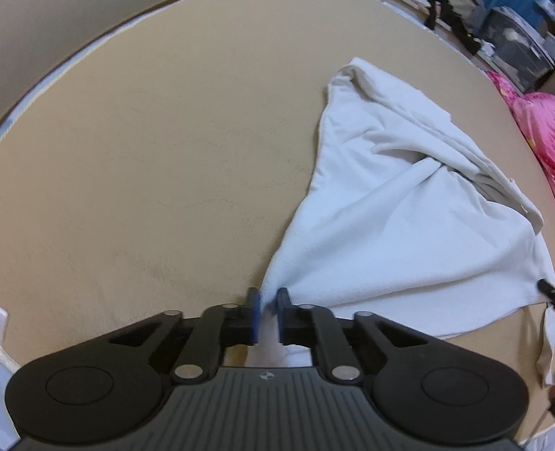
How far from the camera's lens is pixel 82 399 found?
0.128 ft

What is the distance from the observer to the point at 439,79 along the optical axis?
0.526 metres

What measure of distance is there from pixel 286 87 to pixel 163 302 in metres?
0.279

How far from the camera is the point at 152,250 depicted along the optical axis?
0.595 feet

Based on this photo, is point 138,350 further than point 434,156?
No

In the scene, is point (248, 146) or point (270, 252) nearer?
point (270, 252)

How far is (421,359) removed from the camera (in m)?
0.061

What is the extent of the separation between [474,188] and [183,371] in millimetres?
355

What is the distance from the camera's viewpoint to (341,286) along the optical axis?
0.598 ft

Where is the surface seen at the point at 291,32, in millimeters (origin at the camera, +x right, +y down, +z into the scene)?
(28, -353, 396)

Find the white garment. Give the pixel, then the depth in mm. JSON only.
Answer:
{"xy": [402, 219], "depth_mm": 229}

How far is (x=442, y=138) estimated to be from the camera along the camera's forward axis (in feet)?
0.944

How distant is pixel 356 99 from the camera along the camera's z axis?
307 millimetres

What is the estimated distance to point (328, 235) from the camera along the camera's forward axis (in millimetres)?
191

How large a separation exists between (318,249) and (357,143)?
13.3 centimetres

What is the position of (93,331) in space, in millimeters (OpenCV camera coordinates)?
(-128, 73, 143)

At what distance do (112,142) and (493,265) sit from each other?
0.426 metres

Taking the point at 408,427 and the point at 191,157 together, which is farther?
the point at 191,157
